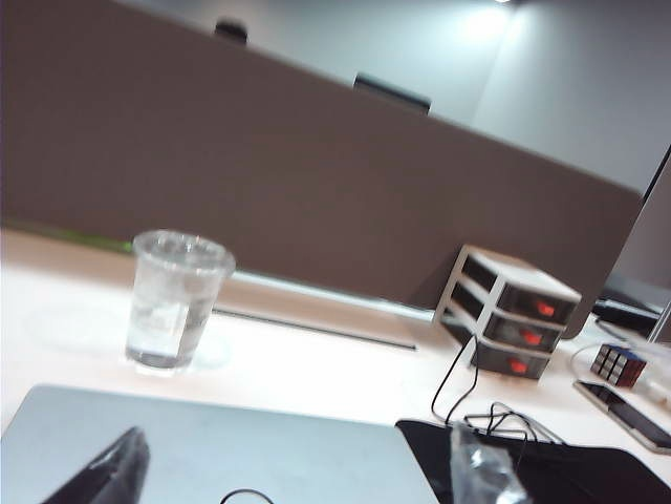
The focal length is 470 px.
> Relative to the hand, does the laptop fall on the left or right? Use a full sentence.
From the hand's current position, the laptop is to the left.
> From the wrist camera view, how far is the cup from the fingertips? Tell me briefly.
Straight-line range from the fingertips to the cup: 36.8 centimeters.
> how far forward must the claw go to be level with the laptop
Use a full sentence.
The remaining forward travel before the fingers are even with the laptop is 18.3 centimeters.
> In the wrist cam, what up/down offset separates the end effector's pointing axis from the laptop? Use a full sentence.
The vertical component of the laptop's offset from the gripper axis, in the wrist image, is 23.3 centimeters down.
